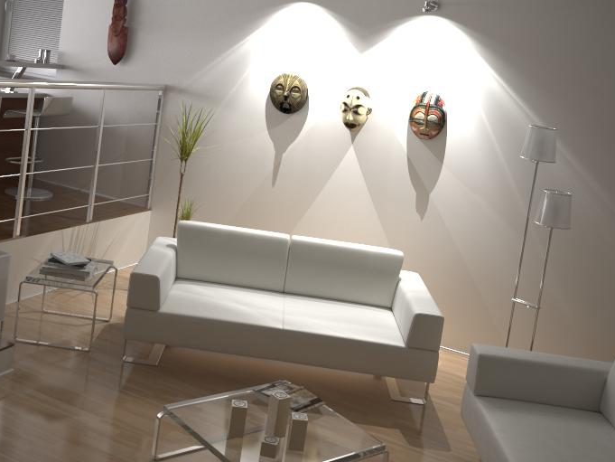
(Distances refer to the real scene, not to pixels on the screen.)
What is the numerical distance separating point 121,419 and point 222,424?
0.70 metres

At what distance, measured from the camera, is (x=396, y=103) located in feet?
18.5

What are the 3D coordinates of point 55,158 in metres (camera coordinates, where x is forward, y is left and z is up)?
(6.96, 2.25, 0.64)

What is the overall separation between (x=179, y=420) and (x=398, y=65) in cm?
307

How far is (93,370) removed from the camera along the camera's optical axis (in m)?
4.53

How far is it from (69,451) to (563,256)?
131 inches

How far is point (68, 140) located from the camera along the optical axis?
687 centimetres

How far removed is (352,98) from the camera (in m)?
5.64

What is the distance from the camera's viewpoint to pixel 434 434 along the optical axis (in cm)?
445

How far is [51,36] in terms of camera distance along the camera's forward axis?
22.9ft

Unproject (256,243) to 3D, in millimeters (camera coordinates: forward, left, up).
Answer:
(5094, 330, -76)

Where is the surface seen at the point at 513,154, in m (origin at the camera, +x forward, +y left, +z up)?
(5.37, -1.38, 0.52)

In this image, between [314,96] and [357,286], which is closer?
[357,286]

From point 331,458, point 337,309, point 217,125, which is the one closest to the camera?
point 331,458

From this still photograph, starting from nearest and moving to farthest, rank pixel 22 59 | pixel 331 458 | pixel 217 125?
pixel 331 458
pixel 217 125
pixel 22 59

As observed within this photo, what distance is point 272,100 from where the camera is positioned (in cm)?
599

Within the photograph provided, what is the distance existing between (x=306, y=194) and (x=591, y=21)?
92.1 inches

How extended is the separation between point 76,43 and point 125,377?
3427mm

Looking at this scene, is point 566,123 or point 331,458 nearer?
point 331,458

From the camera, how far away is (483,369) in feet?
13.2

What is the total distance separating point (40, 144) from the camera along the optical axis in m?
7.01

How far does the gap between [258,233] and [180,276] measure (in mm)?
565

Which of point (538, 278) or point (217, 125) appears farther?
point (217, 125)
